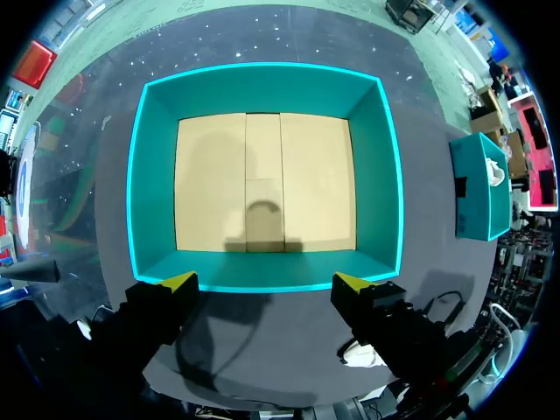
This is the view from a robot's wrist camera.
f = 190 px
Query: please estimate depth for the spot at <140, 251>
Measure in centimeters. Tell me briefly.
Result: The spot at <140, 251> is at a depth of 21.1 cm.
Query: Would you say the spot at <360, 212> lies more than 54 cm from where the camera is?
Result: no
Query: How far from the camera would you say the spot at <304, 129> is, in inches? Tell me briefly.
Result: The camera sees the spot at <304, 129> at a depth of 13.2 in.
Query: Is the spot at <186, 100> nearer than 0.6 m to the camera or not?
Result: yes
